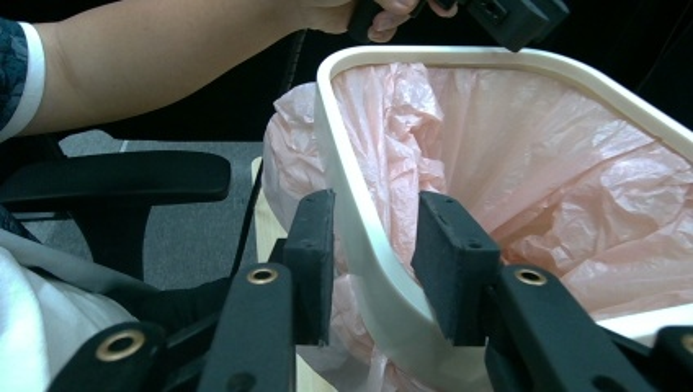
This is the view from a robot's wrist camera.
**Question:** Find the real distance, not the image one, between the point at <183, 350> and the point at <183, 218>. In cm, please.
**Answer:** approximately 136.3 cm

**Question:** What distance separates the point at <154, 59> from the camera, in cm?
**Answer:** approximately 31.8 cm

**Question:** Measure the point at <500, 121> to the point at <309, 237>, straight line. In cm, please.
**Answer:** approximately 20.0 cm

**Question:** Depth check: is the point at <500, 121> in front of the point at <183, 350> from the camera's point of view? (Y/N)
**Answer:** N

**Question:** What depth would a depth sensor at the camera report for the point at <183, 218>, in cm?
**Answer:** approximately 130.0 cm

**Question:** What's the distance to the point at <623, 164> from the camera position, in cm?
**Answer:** approximately 18.0 cm

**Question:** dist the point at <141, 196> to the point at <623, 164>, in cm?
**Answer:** approximately 47.0 cm

